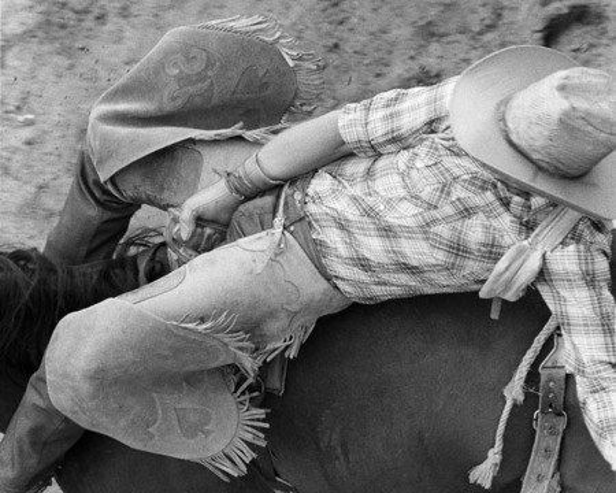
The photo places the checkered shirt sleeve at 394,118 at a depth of 3.06 m.
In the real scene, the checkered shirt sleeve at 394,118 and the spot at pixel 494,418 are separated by 0.66 m, point to point.
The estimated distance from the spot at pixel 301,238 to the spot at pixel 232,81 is 0.60 m.
